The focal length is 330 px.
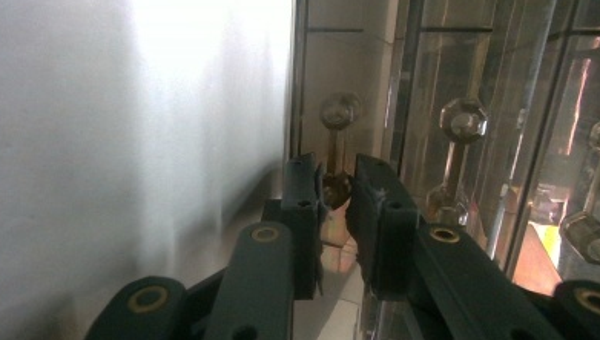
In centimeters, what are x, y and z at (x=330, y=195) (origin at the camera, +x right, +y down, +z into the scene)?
(0.9, 0.7, 9.5)

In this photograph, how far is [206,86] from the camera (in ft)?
0.200

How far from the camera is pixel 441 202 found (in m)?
0.083

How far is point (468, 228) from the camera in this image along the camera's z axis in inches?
3.33

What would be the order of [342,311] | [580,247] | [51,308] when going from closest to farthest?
[51,308], [580,247], [342,311]

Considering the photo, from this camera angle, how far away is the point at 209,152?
0.065 meters

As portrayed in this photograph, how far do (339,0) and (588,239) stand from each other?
0.079 meters

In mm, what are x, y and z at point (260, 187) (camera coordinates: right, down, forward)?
(-10, 5, 87)

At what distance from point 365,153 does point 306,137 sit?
0.058ft

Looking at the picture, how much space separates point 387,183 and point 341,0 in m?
0.047

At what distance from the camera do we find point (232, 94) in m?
0.069

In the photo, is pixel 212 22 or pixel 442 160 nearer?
pixel 212 22

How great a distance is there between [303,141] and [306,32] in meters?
0.029

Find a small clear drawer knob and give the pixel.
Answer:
(335,187)

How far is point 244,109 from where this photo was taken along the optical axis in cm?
7.4

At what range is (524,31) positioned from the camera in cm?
6.9

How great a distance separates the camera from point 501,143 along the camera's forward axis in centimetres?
7.6
